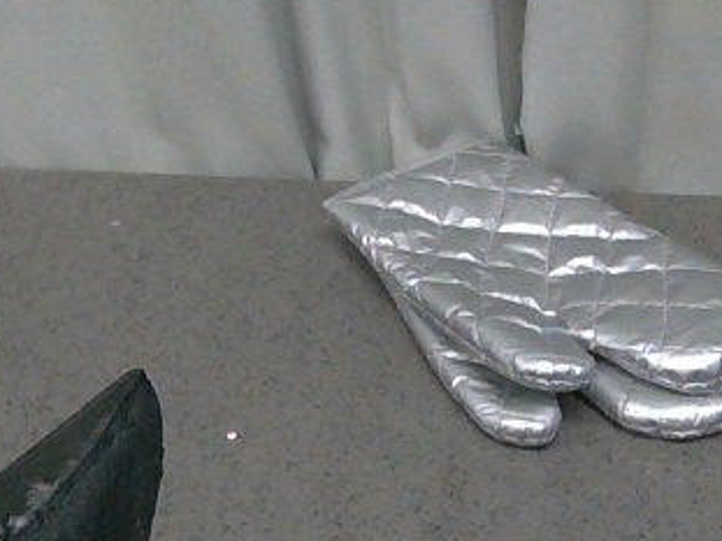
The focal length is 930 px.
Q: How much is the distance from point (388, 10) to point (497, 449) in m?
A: 0.313
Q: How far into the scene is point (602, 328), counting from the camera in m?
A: 0.491
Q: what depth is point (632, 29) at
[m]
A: 0.593
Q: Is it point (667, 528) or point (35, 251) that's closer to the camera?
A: point (667, 528)
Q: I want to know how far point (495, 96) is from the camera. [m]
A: 0.646
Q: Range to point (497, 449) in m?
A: 0.475
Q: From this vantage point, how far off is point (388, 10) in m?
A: 0.626
